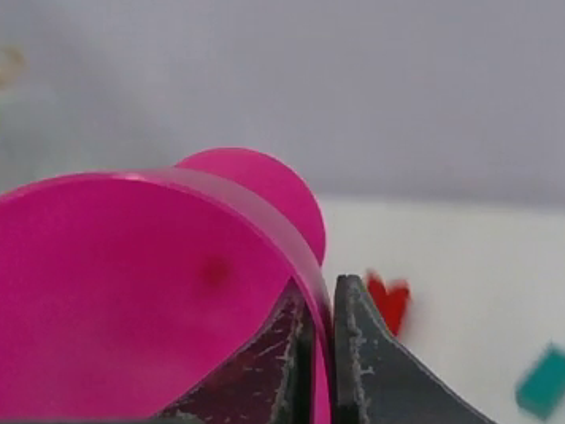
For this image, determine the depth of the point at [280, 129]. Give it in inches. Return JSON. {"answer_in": 29.7}
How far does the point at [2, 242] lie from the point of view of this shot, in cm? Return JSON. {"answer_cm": 14.5}
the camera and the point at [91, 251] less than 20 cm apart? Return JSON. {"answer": true}
